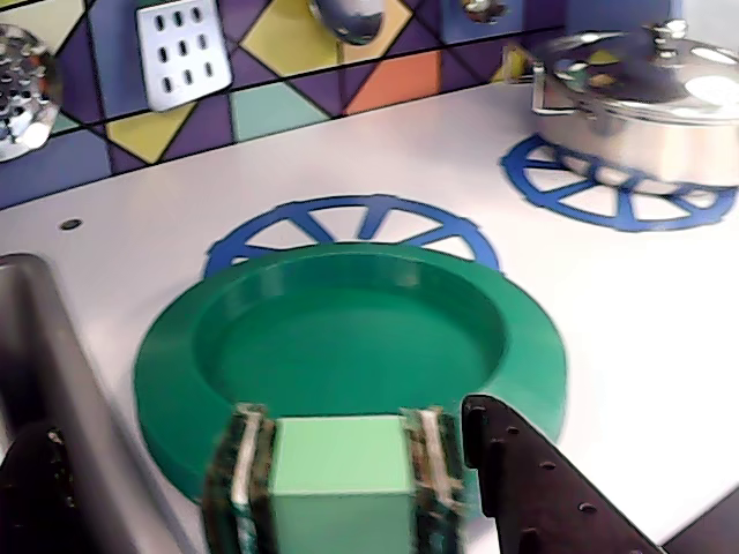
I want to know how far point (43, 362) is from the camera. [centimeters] 23.4cm.
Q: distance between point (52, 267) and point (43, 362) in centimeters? 6.6cm.
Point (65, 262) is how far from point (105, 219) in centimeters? 3.4cm.
